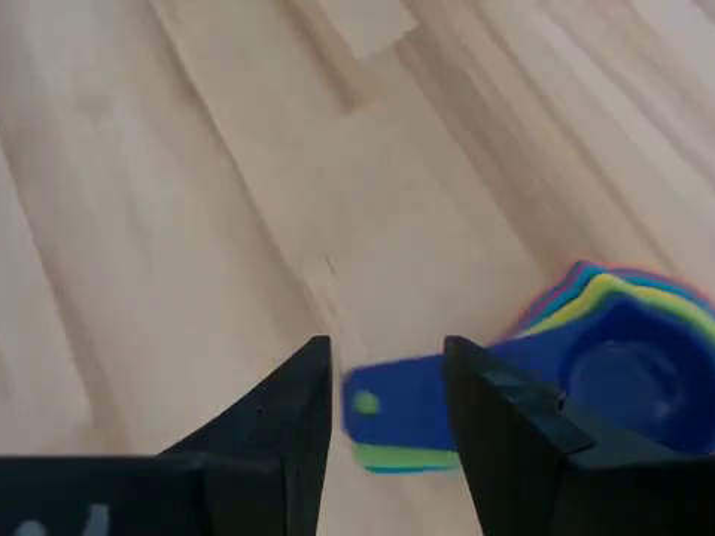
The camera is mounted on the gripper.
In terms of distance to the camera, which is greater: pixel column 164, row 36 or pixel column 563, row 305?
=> pixel column 164, row 36
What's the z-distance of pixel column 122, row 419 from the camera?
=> 26.3 centimetres
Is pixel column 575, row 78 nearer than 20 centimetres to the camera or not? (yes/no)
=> no
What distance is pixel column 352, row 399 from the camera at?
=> 17.6 centimetres
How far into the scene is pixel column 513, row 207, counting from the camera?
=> 25.0 centimetres
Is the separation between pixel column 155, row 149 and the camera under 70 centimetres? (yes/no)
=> yes
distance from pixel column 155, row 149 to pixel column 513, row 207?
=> 21.7 centimetres
